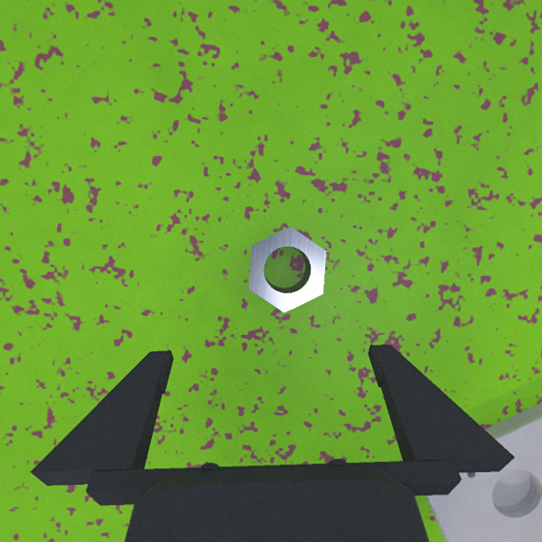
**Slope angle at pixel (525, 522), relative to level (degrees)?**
0 degrees

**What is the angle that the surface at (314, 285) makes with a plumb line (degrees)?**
89 degrees

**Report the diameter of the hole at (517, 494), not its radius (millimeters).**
31 millimetres

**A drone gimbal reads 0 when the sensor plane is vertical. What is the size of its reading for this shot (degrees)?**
84 degrees

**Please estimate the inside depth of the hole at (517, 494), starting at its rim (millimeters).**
8 millimetres

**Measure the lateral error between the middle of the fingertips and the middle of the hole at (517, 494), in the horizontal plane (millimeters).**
183 millimetres

